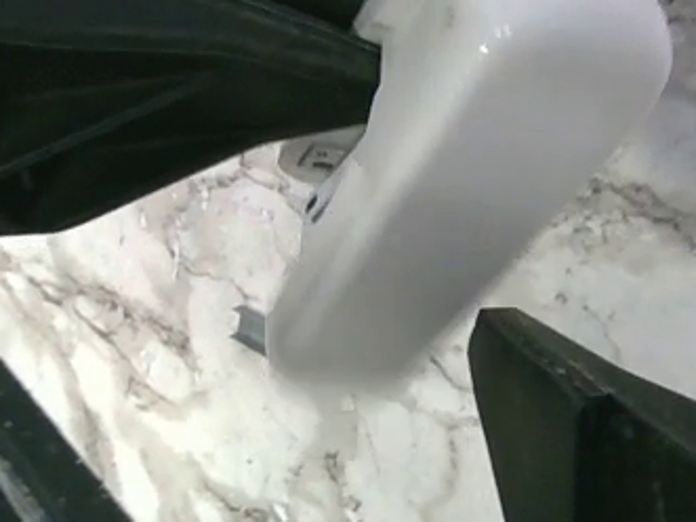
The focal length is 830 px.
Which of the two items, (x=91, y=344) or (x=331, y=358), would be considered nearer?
(x=331, y=358)

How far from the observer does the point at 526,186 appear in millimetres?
109

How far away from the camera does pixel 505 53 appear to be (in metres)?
0.10

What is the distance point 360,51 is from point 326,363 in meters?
0.05

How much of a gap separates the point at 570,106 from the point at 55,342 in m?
0.38

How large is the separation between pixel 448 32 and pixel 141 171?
0.07 m

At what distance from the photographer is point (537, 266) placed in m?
0.26

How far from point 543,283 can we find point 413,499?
9.8 cm

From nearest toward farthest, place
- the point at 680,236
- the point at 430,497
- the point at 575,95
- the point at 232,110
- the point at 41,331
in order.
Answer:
the point at 575,95, the point at 232,110, the point at 680,236, the point at 430,497, the point at 41,331

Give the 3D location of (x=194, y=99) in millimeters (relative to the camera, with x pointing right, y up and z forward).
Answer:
(-27, 28, 143)

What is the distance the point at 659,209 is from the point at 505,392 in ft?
0.39

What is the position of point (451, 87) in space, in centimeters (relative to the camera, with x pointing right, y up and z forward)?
(1.3, 2.1, 10.3)

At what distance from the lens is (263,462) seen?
34.7 cm

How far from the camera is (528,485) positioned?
12.6 centimetres

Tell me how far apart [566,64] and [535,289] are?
16.4 cm

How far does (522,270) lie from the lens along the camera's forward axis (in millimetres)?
260

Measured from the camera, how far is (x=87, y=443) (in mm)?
427

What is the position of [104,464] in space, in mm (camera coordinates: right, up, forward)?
(-126, -104, 420)

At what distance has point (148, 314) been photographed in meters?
0.38

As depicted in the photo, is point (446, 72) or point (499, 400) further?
point (499, 400)

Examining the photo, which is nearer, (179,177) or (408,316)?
(408,316)

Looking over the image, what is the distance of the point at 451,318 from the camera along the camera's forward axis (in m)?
0.12

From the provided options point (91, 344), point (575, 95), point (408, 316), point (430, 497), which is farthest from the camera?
point (91, 344)
